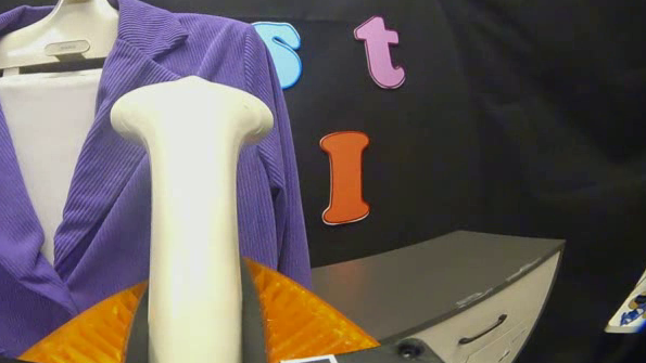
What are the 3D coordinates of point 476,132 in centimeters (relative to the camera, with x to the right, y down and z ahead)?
(60.8, -18.3, 128.1)

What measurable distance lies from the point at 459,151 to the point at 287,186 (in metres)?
1.073

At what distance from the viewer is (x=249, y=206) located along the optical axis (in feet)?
0.995

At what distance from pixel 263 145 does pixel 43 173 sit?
7.90 inches

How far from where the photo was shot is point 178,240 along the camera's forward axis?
114 millimetres

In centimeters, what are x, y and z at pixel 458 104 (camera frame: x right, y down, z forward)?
(53.2, -29.9, 125.4)

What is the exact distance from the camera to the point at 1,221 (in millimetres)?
198

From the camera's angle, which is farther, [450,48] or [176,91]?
[450,48]

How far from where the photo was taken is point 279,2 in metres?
1.002

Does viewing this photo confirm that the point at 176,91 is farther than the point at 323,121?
No

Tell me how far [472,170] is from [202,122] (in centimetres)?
129.4

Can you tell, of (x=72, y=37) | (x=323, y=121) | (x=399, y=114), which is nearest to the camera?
(x=72, y=37)

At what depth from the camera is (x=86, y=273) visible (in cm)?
23.4

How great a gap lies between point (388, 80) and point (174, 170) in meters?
1.113

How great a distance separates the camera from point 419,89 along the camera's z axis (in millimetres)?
1190

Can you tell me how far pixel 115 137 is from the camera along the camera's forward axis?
0.255 metres

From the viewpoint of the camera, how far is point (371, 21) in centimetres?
113.1

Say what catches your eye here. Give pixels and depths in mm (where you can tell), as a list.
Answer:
- white panel (49, 146): 239 mm
- pale hanger (65, 27)
- grey cabinet (461, 293): 489 mm
- cream garment steamer (192, 238): 115 mm
